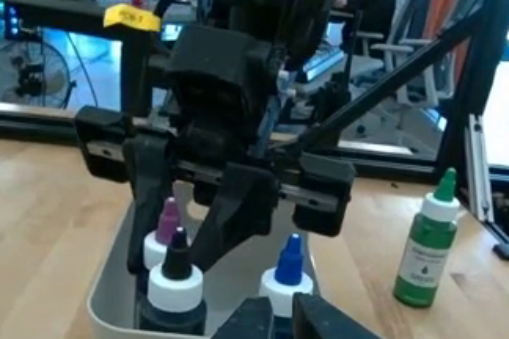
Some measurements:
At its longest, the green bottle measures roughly 5 in.
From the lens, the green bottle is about 16 in away.
